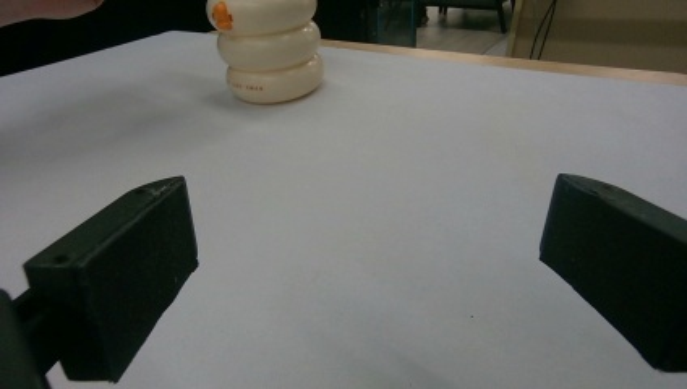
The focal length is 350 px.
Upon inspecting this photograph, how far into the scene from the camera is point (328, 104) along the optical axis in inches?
13.42

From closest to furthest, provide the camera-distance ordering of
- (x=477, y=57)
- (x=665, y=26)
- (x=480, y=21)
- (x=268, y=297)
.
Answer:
(x=268, y=297), (x=477, y=57), (x=665, y=26), (x=480, y=21)

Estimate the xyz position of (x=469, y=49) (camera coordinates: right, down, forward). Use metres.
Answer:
(0.962, -1.105, 2.676)

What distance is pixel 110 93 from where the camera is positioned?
0.421 meters

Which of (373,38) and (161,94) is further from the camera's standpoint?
(373,38)

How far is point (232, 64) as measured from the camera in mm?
335

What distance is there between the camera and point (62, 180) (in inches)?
10.64

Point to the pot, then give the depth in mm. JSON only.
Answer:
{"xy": [266, 49], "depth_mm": 316}

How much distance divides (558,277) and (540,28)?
1.461m

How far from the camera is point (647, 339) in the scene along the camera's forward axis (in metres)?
0.067

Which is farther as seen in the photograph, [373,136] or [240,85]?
[240,85]

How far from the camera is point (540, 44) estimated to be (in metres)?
1.329

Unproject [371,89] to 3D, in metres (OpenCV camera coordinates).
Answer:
(0.030, -0.107, 0.362)

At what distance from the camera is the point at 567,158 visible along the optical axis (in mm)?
234

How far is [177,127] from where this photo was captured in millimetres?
329

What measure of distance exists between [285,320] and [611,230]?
126 mm

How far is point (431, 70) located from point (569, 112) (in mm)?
156

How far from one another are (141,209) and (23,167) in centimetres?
32.0
